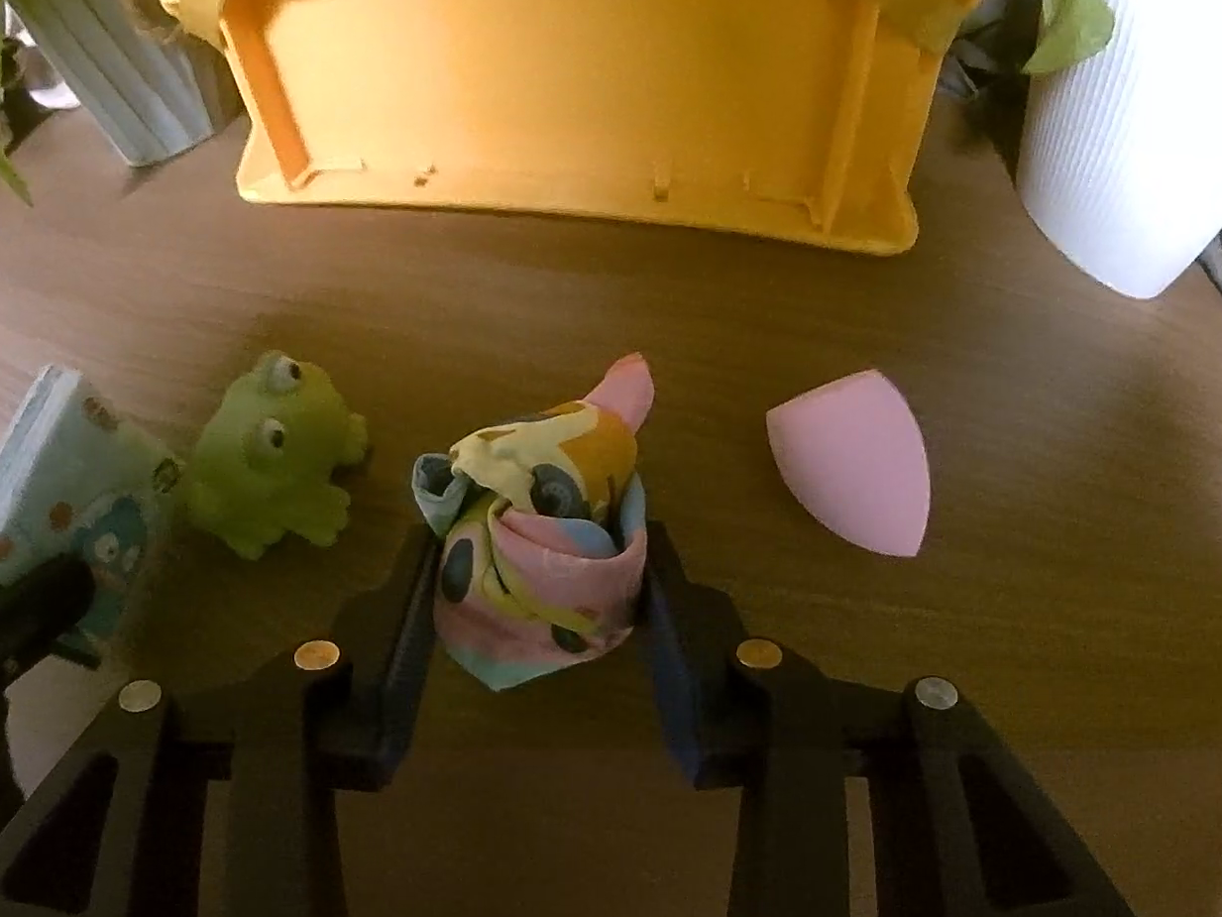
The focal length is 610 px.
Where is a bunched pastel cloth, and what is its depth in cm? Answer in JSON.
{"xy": [535, 538], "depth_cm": 10.1}
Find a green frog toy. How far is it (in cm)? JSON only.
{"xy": [273, 458], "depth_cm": 13.3}
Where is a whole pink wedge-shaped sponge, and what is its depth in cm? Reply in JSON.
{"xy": [852, 463], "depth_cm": 13.3}
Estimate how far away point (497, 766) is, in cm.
12.0
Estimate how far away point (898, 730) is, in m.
0.061
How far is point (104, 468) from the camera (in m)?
0.128
